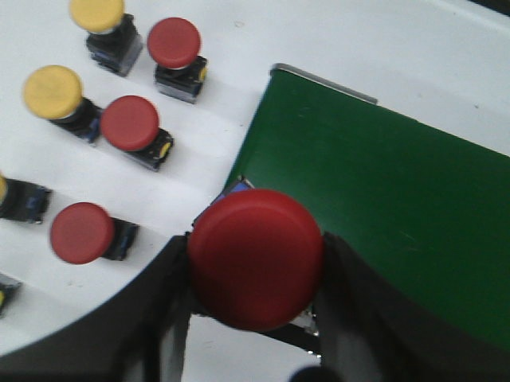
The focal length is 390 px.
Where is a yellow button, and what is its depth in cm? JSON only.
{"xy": [52, 91], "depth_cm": 26.1}
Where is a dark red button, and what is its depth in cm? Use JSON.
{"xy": [130, 119], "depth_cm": 26.1}
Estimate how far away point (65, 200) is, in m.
0.32
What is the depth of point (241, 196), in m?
0.11
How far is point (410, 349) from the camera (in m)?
0.06
